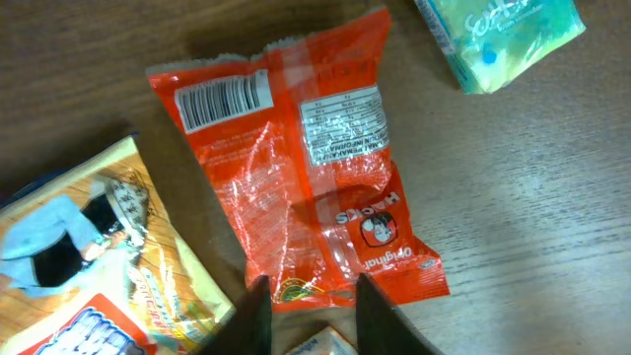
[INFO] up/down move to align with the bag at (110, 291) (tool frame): Down 0.056 metres
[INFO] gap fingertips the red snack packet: 0.072 metres
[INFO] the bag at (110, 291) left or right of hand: Left
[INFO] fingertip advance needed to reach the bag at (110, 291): 0.054 metres
